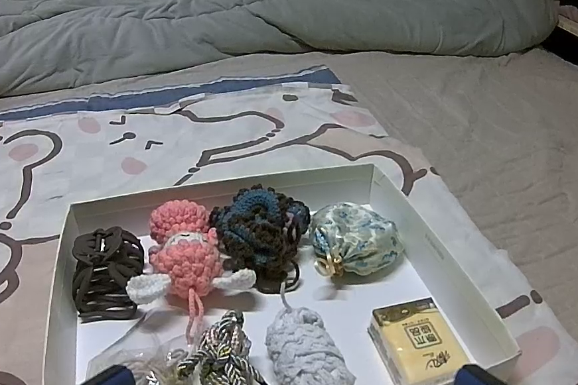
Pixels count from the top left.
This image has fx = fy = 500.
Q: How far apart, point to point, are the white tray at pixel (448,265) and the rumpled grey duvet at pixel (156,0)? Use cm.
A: 79 centimetres
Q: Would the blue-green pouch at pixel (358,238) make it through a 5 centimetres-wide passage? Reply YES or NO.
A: NO
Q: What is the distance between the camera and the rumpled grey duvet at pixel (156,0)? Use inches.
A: 34 inches
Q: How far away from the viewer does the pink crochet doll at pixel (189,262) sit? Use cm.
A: 38 centimetres
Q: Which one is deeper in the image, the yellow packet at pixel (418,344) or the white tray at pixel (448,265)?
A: the white tray
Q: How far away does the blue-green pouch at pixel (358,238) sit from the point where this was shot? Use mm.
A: 426 millimetres
